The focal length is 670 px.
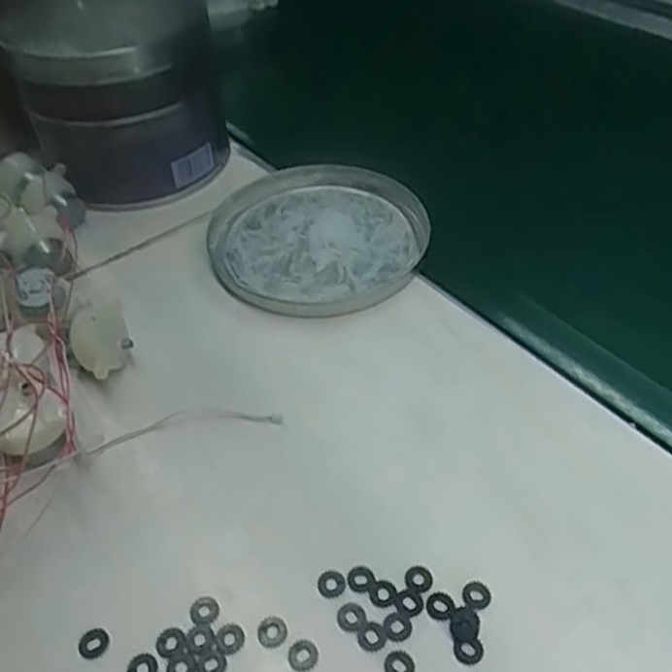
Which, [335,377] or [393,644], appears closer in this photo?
[393,644]

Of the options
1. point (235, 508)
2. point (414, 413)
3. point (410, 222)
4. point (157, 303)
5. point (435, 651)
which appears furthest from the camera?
point (410, 222)

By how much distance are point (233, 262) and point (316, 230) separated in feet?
0.19

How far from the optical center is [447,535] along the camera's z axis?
0.28 m

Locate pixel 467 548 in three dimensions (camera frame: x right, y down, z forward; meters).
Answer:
(0.053, 0.085, 0.271)

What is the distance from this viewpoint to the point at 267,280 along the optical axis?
38.8cm

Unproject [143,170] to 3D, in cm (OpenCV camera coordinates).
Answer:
(-14.5, -12.4, 50.4)

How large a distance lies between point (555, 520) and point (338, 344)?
135 millimetres

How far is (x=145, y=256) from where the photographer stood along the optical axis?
40.9 centimetres

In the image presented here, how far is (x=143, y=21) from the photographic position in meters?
0.46

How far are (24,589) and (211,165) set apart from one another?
0.30m

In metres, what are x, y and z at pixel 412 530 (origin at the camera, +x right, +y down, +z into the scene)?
(0.031, 0.080, 0.275)

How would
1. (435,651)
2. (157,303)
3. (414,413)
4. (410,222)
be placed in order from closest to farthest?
(435,651) → (414,413) → (157,303) → (410,222)

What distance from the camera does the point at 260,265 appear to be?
1.303ft

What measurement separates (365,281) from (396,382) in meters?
0.08

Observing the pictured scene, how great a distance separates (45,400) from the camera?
0.29 m

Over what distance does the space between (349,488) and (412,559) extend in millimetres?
40

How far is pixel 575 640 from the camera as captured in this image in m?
0.24

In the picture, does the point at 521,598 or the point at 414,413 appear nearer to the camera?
the point at 521,598

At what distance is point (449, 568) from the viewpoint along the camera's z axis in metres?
0.26

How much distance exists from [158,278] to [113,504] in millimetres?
141

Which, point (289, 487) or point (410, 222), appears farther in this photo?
point (410, 222)

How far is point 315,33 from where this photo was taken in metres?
0.66
